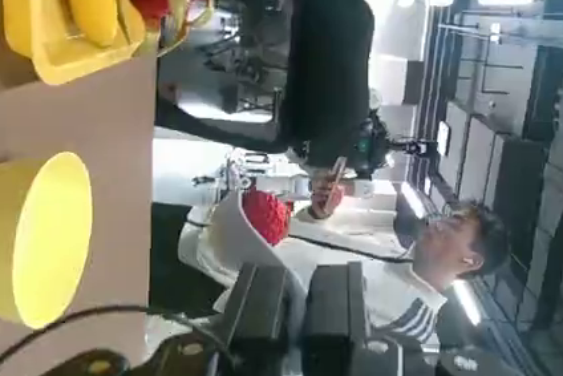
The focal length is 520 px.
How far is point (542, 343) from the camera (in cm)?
476.4
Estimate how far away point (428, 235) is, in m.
1.508
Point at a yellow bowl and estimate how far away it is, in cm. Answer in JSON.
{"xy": [36, 243], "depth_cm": 37.8}
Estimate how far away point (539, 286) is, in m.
4.682
